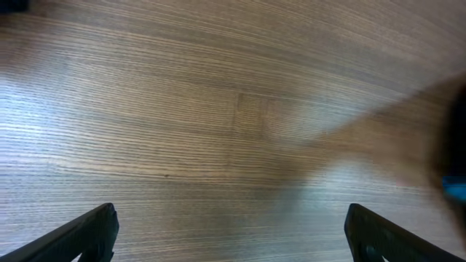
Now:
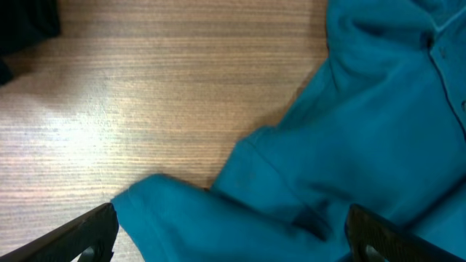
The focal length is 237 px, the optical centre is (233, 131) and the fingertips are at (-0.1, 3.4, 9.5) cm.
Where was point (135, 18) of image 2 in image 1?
[103, 10]
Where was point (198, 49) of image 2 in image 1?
[158, 47]
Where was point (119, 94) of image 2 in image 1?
[79, 74]
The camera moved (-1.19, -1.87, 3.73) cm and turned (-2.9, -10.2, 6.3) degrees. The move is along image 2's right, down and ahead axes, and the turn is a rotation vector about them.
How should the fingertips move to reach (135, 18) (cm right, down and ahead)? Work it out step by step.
Match in image 1: (103, 10)
Lens distortion: small
Corrected for the turn = (103, 10) rotated by (2.9, 10.2, -6.3) degrees = (139, 17)
Shift in x = 139 - 135 = 4 px, too small to triangulate
Depth ≈ 19.6 cm
Right of the camera ≈ -8.2 cm
Down from the camera ≈ -9.5 cm
From the fingertips = (right, down, depth) - fingertips = (-8.2, -9.5, 19.6) - (-0.1, 3.4, 9.5) = (-8.1, -12.9, 10.1) cm
Is that point where the fingertips would close? no
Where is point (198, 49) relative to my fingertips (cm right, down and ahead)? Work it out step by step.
Match in image 1: (158, 47)
Lens distortion: small
Corrected for the turn = (158, 47) rotated by (2.9, 10.2, -6.3) degrees = (192, 43)
Shift in x = 192 - 198 = -6 px, too small to triangulate
Depth ≈ 20.5 cm
Right of the camera = (x - centre x) · depth / focal length = (198 - 233) · 20.5 / 237 = -3.0 cm
Down from the camera = (y - centre y) · depth / focal length = (49 - 131) · 20.5 / 237 = -7.1 cm
From the fingertips = (right, down, depth) - fingertips = (-3.0, -7.1, 20.5) - (-0.1, 3.4, 9.5) = (-2.9, -10.5, 11.0) cm
Is that point where the fingertips would close? no
